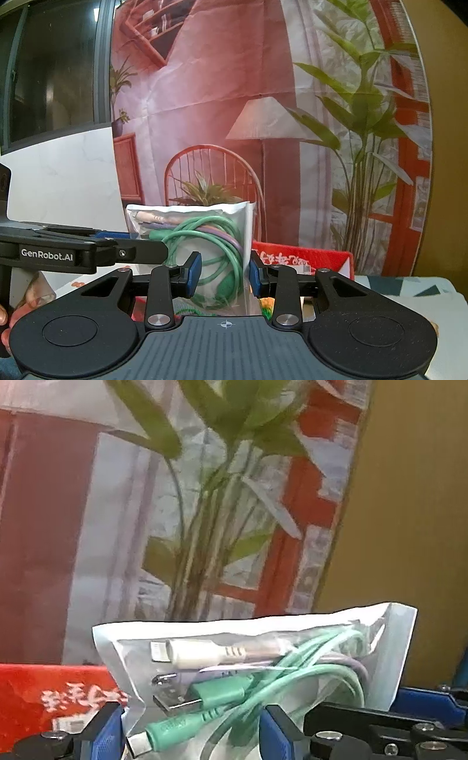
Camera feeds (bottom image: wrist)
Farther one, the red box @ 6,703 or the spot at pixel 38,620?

The spot at pixel 38,620

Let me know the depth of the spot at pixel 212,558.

69.5 centimeters

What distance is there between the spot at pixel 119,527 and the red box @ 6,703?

31.8 centimeters

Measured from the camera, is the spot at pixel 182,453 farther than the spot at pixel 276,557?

No

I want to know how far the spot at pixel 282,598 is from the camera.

77.1 centimeters

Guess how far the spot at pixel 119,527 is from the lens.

62.2 centimeters

